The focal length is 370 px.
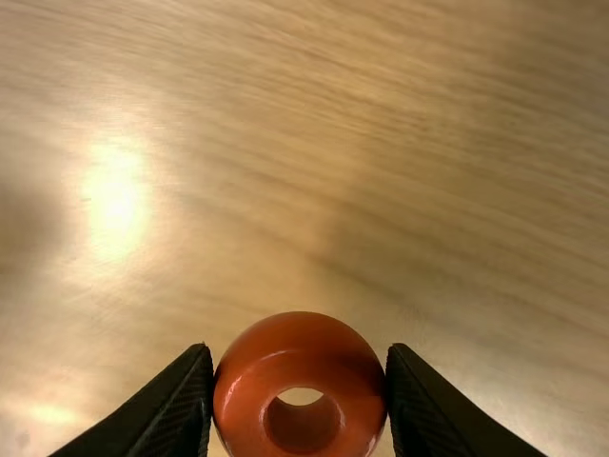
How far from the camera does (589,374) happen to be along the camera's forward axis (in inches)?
6.43

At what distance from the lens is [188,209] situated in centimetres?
14.4

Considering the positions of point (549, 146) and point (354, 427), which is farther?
point (549, 146)

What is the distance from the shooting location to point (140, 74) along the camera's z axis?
131mm

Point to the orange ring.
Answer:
(301, 367)

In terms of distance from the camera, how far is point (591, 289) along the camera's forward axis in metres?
0.15

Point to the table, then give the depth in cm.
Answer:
(428,267), 15.0 cm

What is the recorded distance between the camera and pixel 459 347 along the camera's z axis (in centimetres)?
16.0

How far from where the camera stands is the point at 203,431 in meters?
0.09

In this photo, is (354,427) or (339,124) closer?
(354,427)

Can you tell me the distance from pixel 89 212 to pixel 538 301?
187 mm

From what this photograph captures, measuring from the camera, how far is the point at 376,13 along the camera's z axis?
12.5 centimetres

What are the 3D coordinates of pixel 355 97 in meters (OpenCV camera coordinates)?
(0.020, -0.048, 0.132)

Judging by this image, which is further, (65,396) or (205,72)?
(65,396)

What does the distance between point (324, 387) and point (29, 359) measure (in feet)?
0.50

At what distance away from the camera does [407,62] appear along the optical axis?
129mm

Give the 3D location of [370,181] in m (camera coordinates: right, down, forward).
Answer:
(0.027, -0.019, 0.140)

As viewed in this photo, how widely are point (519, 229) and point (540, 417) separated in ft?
0.31

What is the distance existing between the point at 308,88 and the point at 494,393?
0.15m
